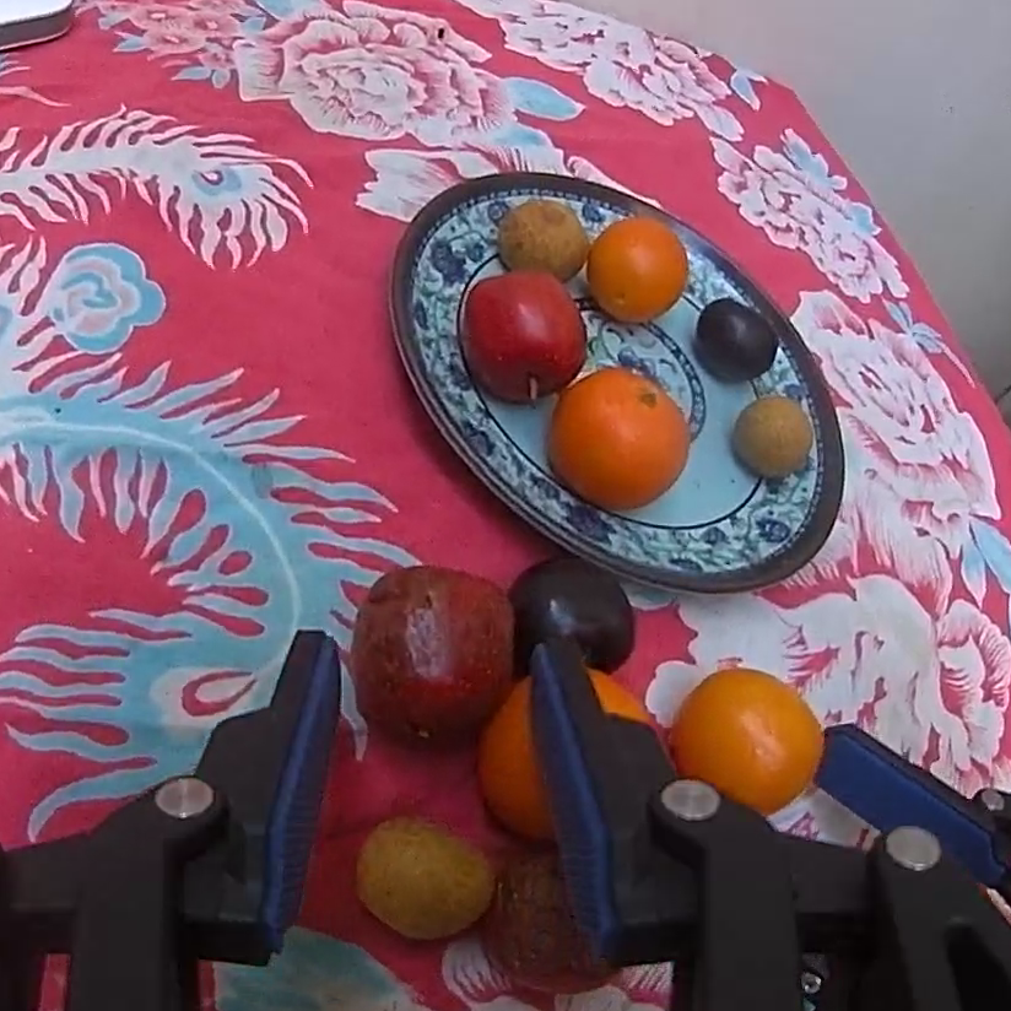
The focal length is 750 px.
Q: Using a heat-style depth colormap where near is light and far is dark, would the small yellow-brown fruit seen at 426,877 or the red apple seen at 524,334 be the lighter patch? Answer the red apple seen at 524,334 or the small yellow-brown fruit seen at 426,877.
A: The small yellow-brown fruit.
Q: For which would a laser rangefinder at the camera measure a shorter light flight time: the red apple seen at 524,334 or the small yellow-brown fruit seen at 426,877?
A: The small yellow-brown fruit.
